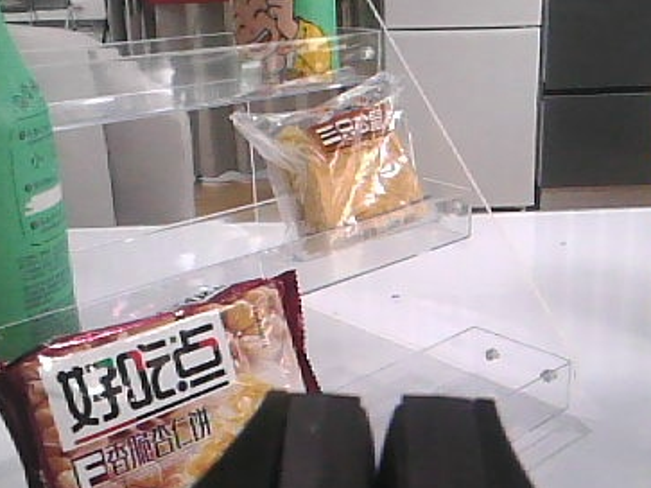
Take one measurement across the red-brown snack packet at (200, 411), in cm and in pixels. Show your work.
Physical span ~ 13.3 cm
Endpoints: (25, 470), (311, 375)
Span in the image = sqrt((311 - 25)**2 + (470 - 375)**2) = 301 px
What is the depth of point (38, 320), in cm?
36.6
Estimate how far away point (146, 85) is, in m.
0.458
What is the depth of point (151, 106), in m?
0.462
